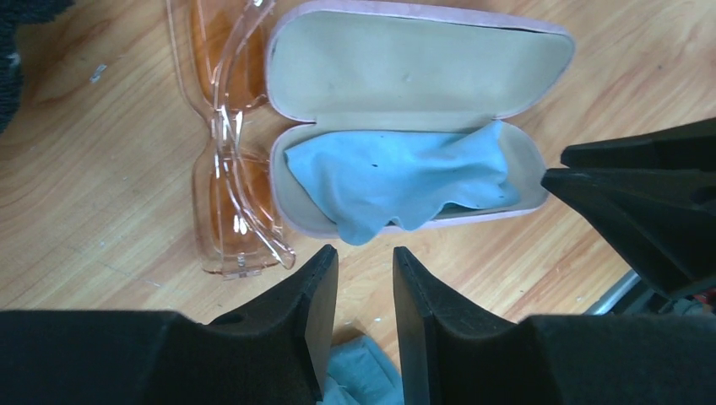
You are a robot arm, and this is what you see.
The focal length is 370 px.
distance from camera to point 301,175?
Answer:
18.6 centimetres
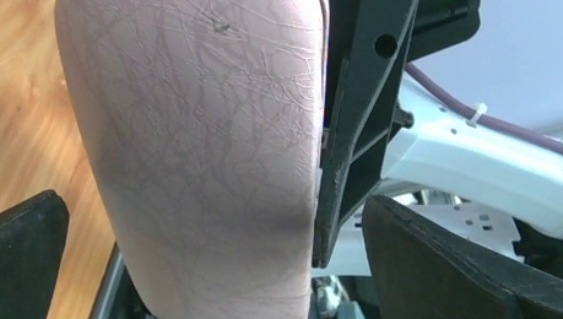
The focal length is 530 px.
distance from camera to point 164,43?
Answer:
11.0 centimetres
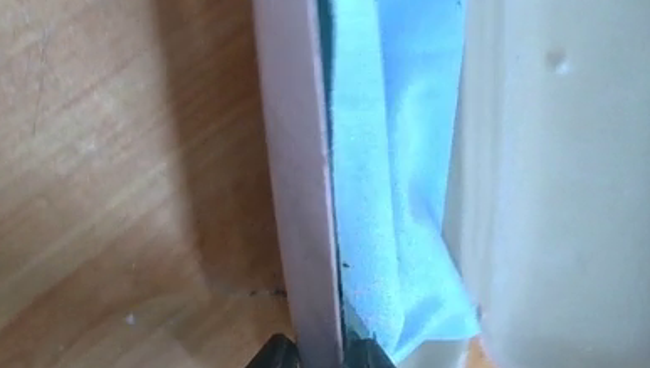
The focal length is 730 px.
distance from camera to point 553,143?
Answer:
17.8 centimetres
